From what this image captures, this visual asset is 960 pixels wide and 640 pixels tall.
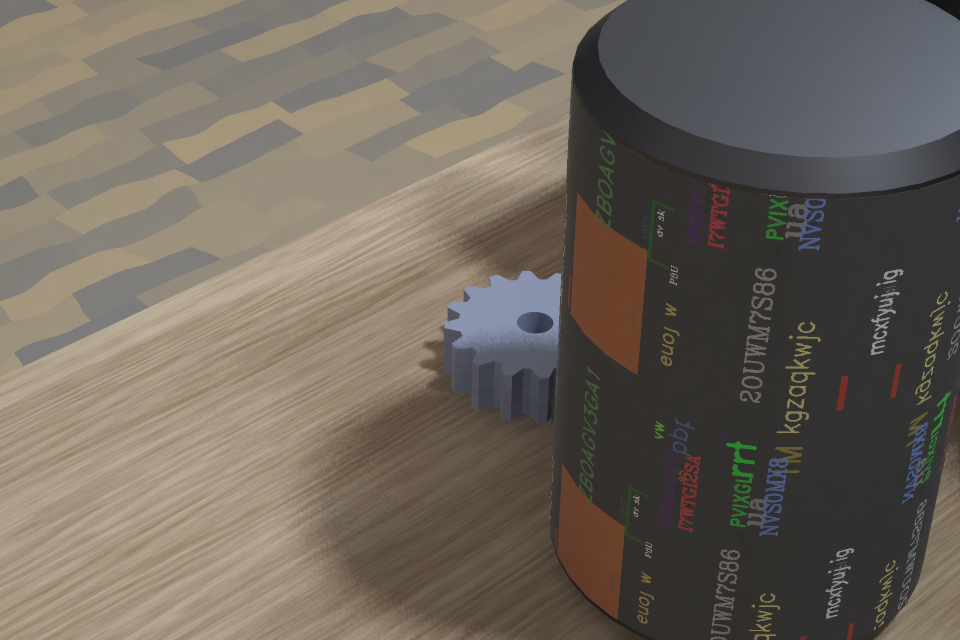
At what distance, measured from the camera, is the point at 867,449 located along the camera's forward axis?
331mm

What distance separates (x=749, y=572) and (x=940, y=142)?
0.09 metres

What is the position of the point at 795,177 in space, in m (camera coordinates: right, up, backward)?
(0.048, 0.022, -0.298)

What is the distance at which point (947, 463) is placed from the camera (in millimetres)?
411

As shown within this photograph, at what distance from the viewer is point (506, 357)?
1.370 feet

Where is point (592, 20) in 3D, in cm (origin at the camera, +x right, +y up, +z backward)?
(13.1, 34.8, -226.3)

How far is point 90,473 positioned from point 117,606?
40mm

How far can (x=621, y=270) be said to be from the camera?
1.058 ft

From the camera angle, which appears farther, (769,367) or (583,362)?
(583,362)

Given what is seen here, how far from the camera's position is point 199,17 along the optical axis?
7.390ft

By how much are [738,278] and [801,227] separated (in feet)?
0.05

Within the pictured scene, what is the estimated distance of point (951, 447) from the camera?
415 mm

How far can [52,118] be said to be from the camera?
206.1 centimetres

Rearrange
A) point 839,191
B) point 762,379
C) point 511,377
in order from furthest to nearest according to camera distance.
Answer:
point 511,377, point 762,379, point 839,191

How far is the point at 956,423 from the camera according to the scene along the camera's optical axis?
42.2 cm

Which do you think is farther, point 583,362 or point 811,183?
point 583,362

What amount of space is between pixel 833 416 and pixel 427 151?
171.0 centimetres
